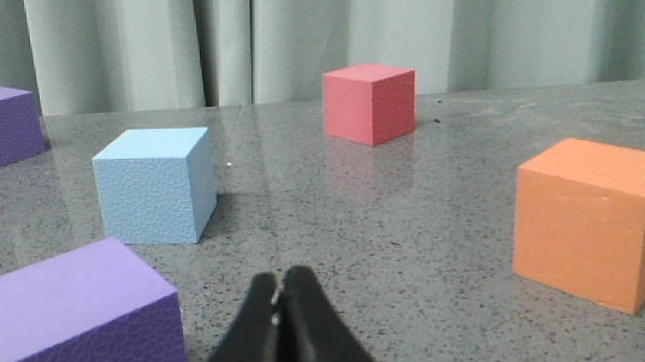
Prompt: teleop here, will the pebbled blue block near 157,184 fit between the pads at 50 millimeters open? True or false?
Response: false

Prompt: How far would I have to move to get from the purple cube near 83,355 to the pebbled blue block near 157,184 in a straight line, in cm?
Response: 17.8 centimeters

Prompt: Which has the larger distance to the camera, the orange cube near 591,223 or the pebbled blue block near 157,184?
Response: the pebbled blue block

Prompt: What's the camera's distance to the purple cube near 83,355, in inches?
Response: 7.8 inches

